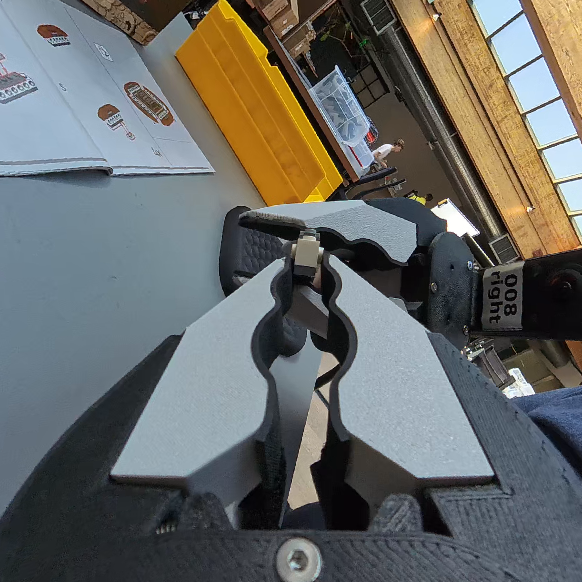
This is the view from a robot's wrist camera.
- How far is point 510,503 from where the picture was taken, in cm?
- 5.8 centimetres, roughly.
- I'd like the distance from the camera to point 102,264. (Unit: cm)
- That's 23.8 centimetres.
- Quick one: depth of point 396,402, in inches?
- About 3.0 inches.
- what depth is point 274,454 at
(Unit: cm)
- It's about 8.0 centimetres away.
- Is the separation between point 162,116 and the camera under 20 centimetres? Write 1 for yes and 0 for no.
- 0
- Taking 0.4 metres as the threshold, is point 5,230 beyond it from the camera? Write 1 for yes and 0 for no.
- 0
